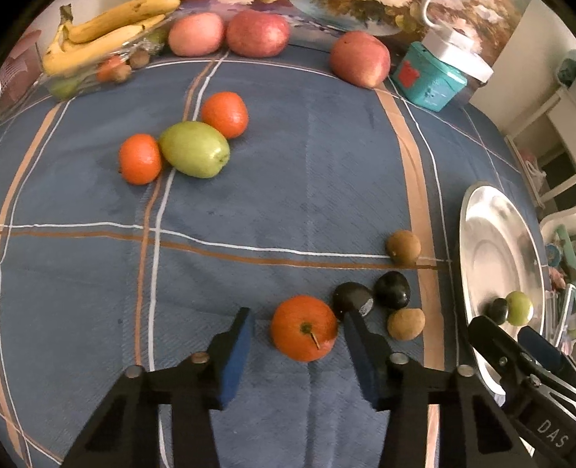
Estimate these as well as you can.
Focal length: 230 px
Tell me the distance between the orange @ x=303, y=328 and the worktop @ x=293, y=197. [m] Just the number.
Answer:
0.09
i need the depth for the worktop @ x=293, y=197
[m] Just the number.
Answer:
0.16
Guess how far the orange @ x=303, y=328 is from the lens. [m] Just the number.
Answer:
0.11
